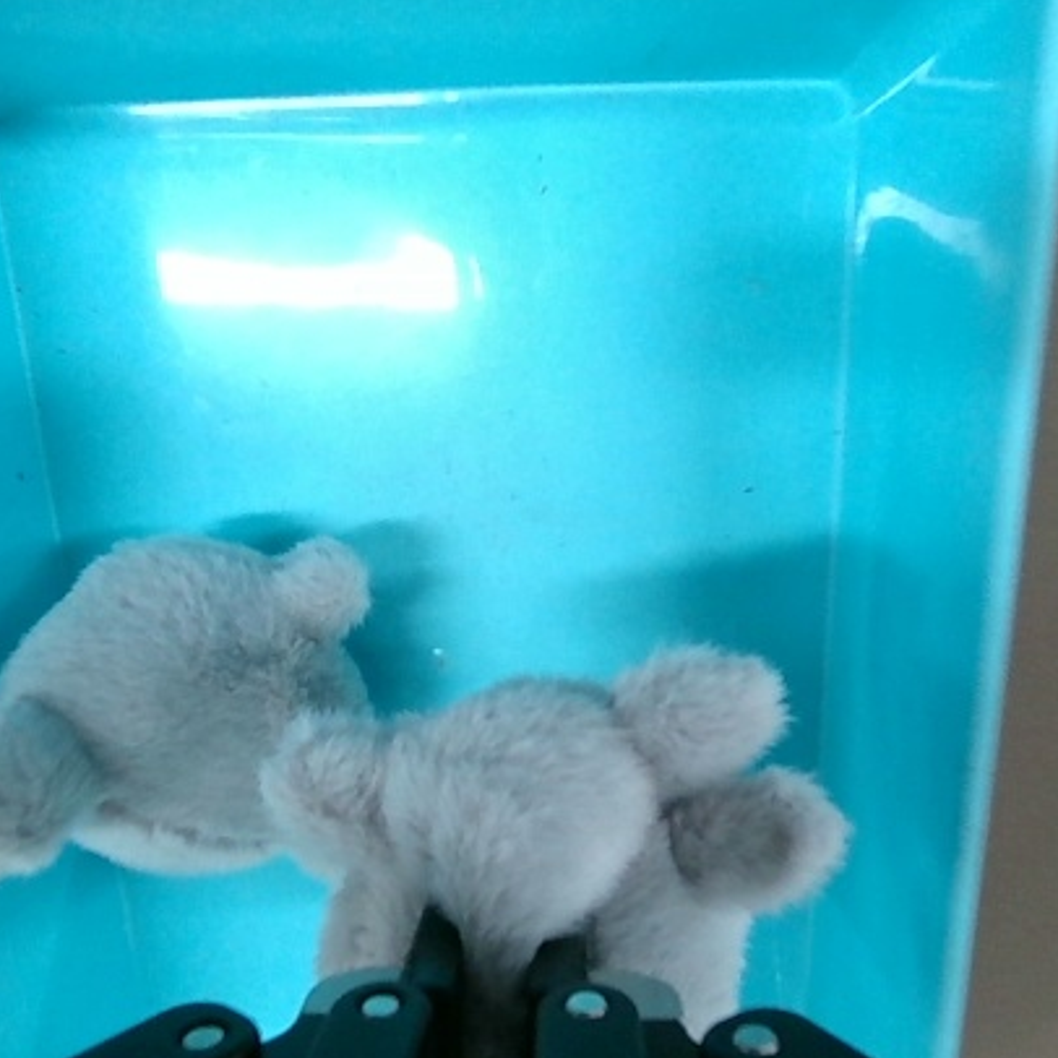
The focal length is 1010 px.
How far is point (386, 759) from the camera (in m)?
0.159
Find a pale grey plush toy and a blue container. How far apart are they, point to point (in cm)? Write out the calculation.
Pale grey plush toy: pixel (126, 730), depth ≈ 22.7 cm
Blue container: pixel (595, 282), depth ≈ 25.8 cm
Gap in the image plane ≈ 15.3 cm
Depth gap = 25.8 - 22.7 = 3.1 cm
Distance = sqrt(gap in the image plane^2 + depth gap^2) = sqrt(15.3^2 + 3.1^2) = 15.6 cm
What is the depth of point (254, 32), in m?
0.198
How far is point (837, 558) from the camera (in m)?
0.273
